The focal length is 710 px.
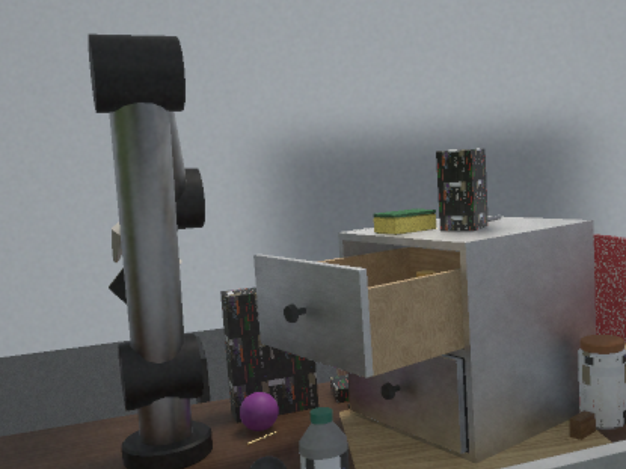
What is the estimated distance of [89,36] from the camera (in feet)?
3.27

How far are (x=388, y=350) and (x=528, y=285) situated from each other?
27.9 cm

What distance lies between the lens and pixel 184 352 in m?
1.15

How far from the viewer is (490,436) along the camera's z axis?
104.9 centimetres

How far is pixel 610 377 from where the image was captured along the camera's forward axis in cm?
108.5

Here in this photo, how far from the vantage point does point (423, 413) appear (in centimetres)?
110.6

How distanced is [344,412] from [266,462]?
0.34 meters

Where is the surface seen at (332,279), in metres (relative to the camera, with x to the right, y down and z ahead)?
(0.028, 0.063, 0.974)

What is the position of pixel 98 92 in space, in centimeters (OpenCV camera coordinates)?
(-27.9, -18.6, 98.8)

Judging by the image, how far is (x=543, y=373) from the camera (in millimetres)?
1113

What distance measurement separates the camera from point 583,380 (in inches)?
43.93

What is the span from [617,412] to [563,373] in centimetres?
10.6

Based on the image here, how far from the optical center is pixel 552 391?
1.13 m

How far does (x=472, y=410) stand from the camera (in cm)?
102.6

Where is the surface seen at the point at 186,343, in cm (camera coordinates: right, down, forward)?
(-19.7, 17.4, 116.3)
